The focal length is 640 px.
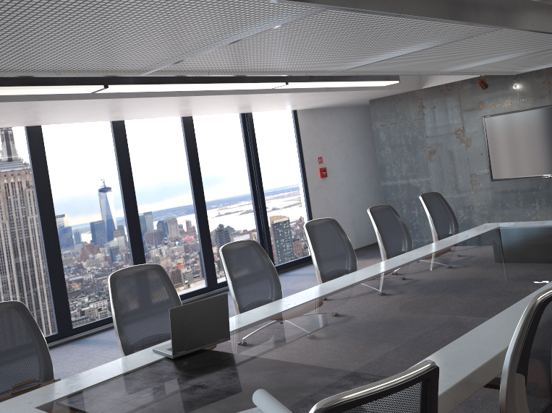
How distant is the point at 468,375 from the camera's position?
8.62ft

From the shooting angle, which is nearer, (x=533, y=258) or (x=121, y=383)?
(x=121, y=383)

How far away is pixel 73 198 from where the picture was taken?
7736 millimetres

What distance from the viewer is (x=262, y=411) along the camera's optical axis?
2498 millimetres

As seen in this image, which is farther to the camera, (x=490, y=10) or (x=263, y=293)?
(x=263, y=293)

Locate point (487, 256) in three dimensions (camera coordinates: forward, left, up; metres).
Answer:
(5.08, -1.65, -0.39)

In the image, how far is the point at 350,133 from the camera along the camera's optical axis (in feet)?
38.2

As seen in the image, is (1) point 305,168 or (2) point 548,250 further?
(1) point 305,168

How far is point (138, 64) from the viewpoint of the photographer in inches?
128

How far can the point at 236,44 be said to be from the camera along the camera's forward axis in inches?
122

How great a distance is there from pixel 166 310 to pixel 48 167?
396 centimetres

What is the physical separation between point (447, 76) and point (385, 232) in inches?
174

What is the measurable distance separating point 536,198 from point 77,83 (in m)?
6.79

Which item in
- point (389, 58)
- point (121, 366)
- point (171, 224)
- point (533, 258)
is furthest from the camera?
point (171, 224)

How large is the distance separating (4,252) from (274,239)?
167 inches

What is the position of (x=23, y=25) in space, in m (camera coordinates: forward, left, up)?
(2.20, 0.88, 0.63)

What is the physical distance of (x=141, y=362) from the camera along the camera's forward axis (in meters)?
3.49

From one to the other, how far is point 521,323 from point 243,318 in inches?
89.4

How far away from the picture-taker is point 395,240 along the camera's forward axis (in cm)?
616

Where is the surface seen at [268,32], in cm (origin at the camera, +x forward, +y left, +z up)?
(292, 4, 80)

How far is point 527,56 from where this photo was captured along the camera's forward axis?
5560 millimetres

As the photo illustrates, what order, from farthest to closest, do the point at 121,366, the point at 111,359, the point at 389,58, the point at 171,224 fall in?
the point at 171,224 → the point at 111,359 → the point at 389,58 → the point at 121,366

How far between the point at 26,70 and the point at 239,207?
679 cm
